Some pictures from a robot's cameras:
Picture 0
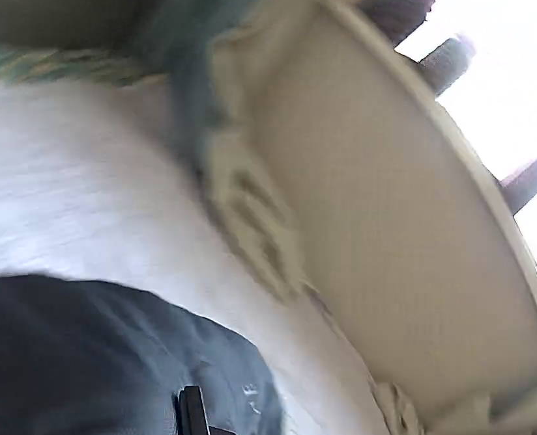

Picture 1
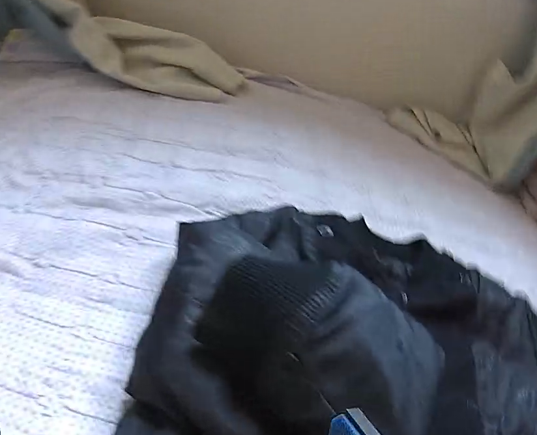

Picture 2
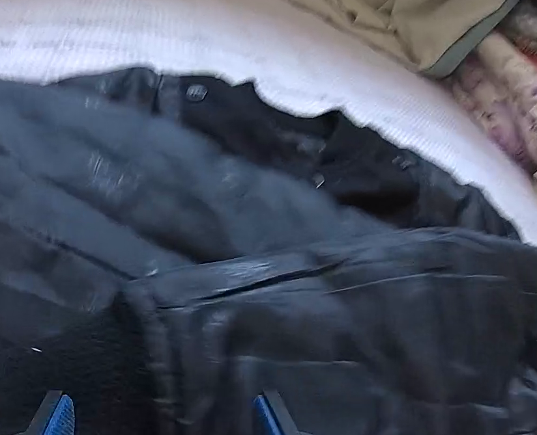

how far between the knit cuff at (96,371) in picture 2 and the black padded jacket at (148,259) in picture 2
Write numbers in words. five centimetres
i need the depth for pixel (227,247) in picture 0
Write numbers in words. seventy centimetres
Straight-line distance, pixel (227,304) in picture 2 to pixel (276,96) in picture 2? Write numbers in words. thirty-one centimetres
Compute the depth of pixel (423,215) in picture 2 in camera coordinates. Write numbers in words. thirty-three centimetres
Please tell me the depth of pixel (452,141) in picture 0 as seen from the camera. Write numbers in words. eighty-six centimetres
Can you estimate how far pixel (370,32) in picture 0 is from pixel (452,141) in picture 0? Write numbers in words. thirty centimetres
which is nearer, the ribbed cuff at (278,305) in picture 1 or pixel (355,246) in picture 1 the ribbed cuff at (278,305) in picture 1
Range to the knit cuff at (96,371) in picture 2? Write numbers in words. twelve centimetres
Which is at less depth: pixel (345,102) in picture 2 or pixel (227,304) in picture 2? pixel (227,304) in picture 2
